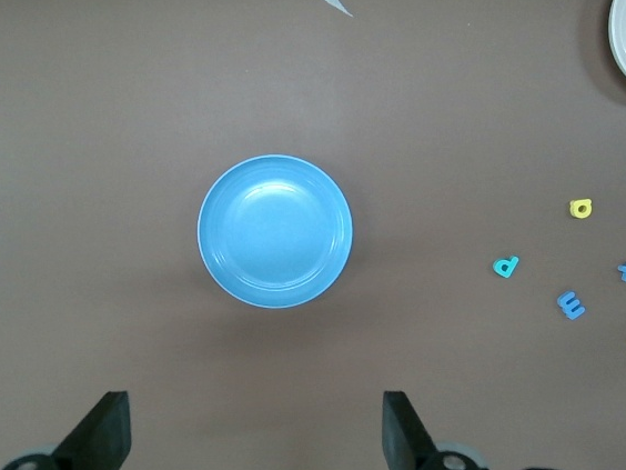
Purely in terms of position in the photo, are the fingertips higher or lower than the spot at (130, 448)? The fingertips are higher in the photo.
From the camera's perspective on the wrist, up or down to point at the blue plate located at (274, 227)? Up, in the image.
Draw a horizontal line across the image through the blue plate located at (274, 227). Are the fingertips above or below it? The fingertips appear below the blue plate located at (274, 227) in the image.
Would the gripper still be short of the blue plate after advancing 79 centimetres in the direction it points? no
